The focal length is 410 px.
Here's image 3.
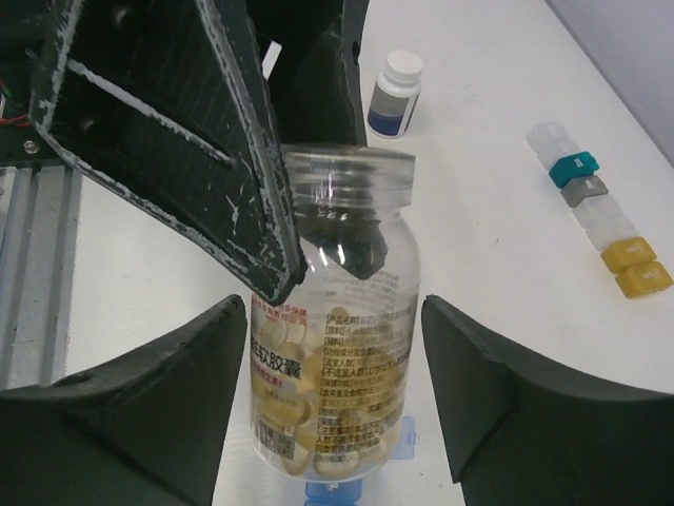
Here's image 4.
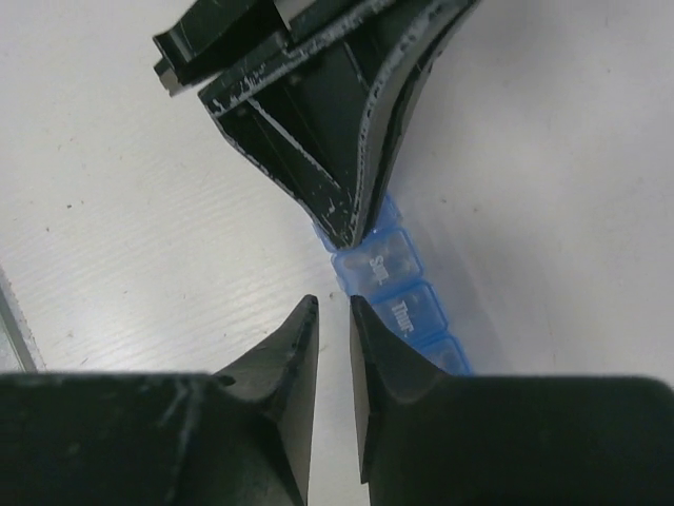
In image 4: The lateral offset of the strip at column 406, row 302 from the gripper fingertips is 3.4 cm right.
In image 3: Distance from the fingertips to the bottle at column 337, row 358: 4.2 cm.
